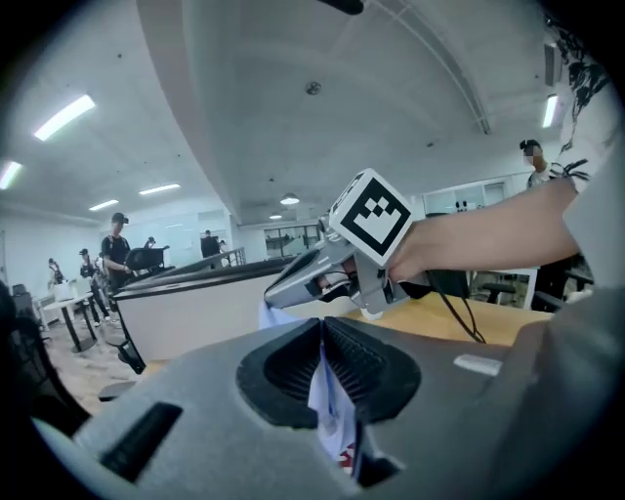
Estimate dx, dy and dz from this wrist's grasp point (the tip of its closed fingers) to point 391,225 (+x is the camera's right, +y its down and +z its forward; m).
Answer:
(0.056, -0.073, 0.010)

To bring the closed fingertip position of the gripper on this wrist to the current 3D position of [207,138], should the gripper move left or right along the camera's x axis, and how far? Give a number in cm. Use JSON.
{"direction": "left", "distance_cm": 104.9}

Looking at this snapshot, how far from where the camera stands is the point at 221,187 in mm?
2159

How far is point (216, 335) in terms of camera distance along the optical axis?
37.6 centimetres

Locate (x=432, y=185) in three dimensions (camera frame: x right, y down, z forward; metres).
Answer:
(4.013, -2.178, 4.198)

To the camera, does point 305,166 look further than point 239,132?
Yes

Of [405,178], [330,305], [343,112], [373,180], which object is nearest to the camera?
[373,180]

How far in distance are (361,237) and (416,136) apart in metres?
4.794

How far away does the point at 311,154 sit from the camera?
3628 mm

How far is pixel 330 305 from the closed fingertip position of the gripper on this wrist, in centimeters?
48.1

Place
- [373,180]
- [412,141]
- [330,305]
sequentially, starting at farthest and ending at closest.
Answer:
[412,141] → [330,305] → [373,180]

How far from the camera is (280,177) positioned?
448.9cm

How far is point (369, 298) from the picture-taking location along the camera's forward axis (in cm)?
16.7

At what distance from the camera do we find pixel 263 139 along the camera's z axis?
2.695 meters

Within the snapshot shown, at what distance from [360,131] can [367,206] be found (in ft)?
12.983

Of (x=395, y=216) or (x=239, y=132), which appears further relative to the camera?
(x=239, y=132)

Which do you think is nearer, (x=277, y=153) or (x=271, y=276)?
(x=271, y=276)

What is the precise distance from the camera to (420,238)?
0.431ft

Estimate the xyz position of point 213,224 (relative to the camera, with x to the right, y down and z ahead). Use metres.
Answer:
(-3.207, -0.708, 3.980)

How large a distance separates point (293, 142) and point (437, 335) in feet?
12.937

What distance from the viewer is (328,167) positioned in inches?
173.98

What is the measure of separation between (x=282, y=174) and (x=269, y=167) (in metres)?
0.611

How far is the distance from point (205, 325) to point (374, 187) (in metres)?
0.552

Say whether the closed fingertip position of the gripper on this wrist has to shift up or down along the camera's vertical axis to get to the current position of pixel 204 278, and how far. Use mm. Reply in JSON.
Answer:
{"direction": "down", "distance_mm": 47}

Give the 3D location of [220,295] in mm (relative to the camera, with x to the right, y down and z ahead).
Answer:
(-294, 146, 388)

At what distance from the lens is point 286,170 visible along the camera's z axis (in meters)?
4.173

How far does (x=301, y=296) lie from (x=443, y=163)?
5.670 meters
